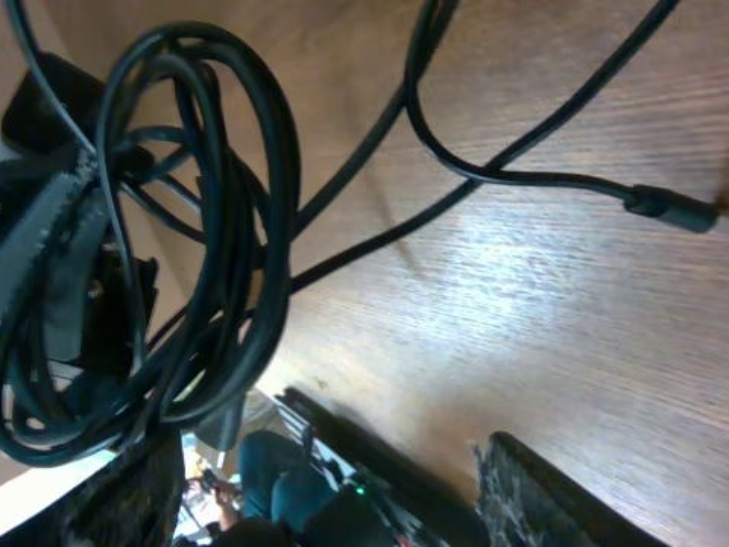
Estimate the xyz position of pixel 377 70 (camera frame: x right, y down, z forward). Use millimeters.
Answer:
(6, -90, 219)

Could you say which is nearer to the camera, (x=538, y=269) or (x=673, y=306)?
(x=673, y=306)

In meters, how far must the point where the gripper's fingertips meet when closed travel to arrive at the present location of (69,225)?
0.109

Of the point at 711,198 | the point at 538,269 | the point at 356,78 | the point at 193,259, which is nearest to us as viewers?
the point at 711,198

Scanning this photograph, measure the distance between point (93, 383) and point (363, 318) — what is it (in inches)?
7.49

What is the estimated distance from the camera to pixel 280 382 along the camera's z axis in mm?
610

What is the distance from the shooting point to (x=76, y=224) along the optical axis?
0.144m

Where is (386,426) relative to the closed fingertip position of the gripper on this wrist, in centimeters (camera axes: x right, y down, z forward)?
(2.3, 8.9, 30.7)

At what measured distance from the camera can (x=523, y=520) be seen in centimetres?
7.7

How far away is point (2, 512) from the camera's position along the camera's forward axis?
28.77 inches

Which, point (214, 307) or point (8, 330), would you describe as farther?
point (8, 330)

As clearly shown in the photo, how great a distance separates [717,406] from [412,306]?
0.495 feet

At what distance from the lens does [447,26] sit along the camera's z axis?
174 mm

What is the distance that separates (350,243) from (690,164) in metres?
0.198

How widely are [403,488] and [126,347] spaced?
0.268 m

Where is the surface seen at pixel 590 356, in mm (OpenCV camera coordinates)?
(90, 33, 201)

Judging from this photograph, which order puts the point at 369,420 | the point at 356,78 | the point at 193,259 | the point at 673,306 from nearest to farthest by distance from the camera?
the point at 673,306
the point at 356,78
the point at 369,420
the point at 193,259

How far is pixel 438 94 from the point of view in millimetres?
198

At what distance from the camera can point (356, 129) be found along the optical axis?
0.252 m

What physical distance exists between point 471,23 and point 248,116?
208 millimetres

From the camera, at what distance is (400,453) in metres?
0.406

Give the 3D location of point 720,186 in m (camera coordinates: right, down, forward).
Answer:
(0.096, -0.024, 0.137)

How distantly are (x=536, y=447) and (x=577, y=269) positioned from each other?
0.374ft

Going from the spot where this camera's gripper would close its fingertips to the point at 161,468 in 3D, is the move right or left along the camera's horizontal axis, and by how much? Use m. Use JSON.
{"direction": "left", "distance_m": 0.028}

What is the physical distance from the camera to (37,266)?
14.7cm

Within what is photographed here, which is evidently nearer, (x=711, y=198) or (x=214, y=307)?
(x=214, y=307)

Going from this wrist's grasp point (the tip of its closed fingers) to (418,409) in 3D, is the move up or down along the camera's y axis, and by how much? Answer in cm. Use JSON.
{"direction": "down", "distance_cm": 5.9}
